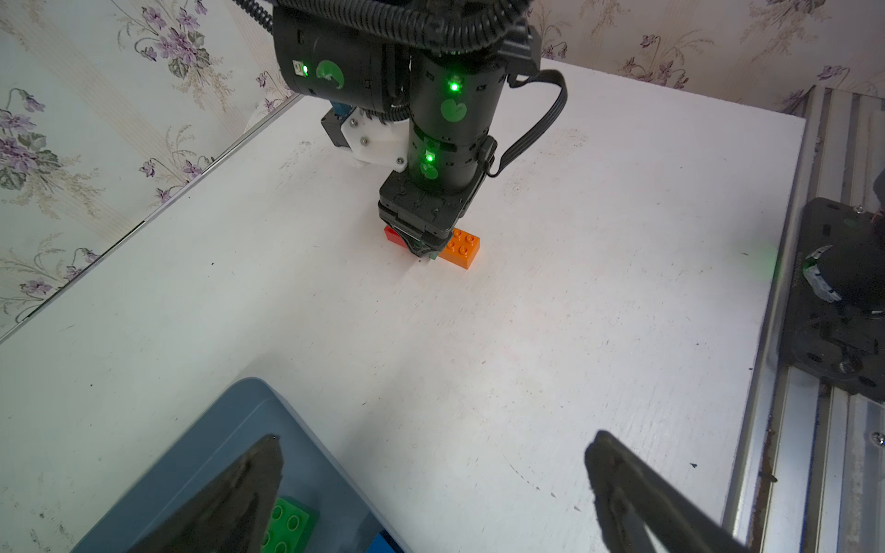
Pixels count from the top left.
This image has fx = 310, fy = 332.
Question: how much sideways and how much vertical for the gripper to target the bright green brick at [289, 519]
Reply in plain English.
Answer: 11.3cm left and 17.5cm down to line up with the bright green brick at [289, 519].

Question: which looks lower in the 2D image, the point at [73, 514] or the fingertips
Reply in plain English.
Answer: In the 2D image, the point at [73, 514] appears lower than the fingertips.

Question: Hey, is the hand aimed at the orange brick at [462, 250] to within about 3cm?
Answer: No.

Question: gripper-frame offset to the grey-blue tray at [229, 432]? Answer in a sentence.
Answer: The hand-frame displacement from the fingertips to the grey-blue tray at [229, 432] is 19.6cm left, 17.0cm down and 13.5cm forward.

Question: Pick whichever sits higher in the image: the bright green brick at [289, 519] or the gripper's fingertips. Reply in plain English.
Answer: The gripper's fingertips are higher in the image.

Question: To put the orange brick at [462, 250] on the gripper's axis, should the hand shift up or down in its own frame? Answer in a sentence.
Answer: In the tool frame, the vertical direction toward the orange brick at [462, 250] is down.

